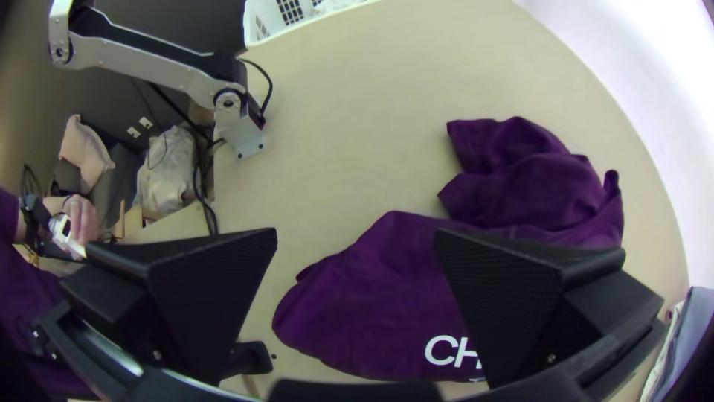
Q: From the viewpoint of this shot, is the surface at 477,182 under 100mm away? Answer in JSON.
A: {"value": false}
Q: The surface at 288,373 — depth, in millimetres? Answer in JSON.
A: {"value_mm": 231}
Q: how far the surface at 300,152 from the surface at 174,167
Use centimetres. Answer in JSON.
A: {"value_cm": 150.3}
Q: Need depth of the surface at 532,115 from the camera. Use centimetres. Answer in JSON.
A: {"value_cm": 32.1}
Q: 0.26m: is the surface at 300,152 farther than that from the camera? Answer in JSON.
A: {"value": true}
